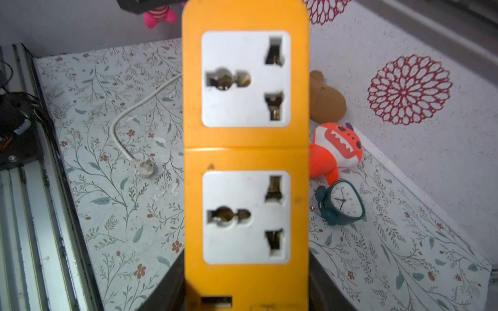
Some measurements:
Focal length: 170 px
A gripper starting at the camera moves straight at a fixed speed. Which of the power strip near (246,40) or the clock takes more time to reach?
the clock
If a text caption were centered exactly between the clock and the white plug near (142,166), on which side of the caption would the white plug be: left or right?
left
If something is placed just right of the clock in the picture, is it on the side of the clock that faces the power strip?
no
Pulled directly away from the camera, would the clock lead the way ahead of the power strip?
yes
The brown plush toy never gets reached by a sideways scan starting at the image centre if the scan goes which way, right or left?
left
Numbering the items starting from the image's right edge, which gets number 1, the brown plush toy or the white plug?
the brown plush toy
